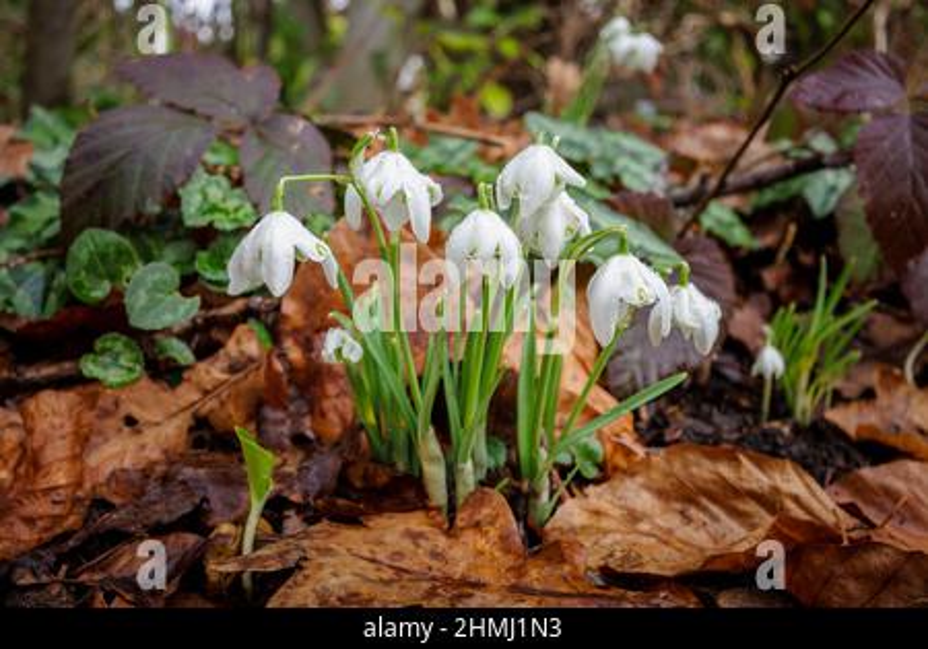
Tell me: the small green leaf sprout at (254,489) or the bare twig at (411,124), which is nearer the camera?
The small green leaf sprout.

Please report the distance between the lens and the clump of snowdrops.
Approx. 0.41m.

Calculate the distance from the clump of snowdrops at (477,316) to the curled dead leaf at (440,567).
Approx. 0.09m.

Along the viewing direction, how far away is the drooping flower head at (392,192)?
Approx. 0.37m.

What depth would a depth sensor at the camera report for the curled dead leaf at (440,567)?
Approx. 0.39m.

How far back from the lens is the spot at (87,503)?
Approx. 0.43m.

